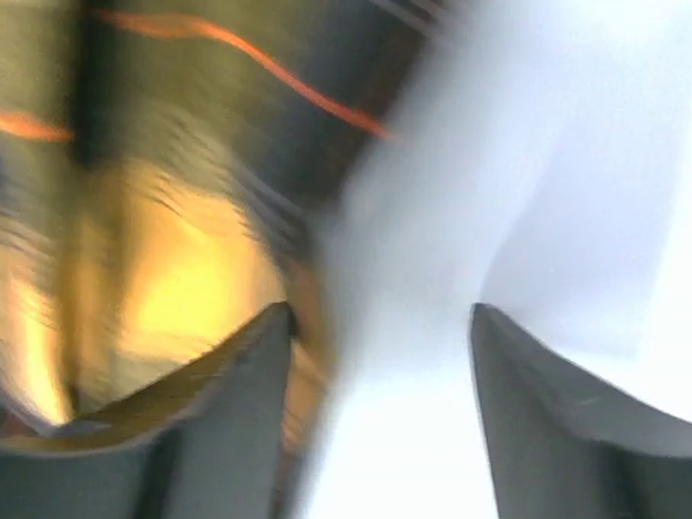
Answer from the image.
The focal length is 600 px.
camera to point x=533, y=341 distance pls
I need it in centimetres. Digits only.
11.2
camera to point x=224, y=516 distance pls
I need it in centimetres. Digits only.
8.8
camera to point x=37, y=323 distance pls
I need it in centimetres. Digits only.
18.3
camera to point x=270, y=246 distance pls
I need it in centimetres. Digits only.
16.6
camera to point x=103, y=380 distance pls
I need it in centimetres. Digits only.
19.2
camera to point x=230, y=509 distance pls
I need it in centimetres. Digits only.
9.1
